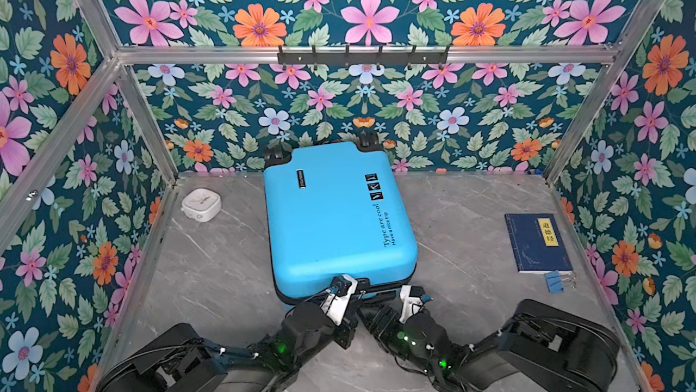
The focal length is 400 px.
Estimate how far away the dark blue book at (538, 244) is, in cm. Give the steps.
Physical span ≈ 13.7 cm
Edge pixels: (513, 250), (562, 237)
Apparent span = √((562 - 513)² + (250 - 237)²) = 51 px
Distance = focal length · physical span / apparent span = 400 · 13.7 / 51 = 107.5 cm
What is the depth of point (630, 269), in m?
0.944
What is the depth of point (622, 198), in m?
0.965
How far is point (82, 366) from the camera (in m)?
0.858
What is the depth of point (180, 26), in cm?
90.5
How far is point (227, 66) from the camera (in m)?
0.983
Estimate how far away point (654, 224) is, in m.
0.876
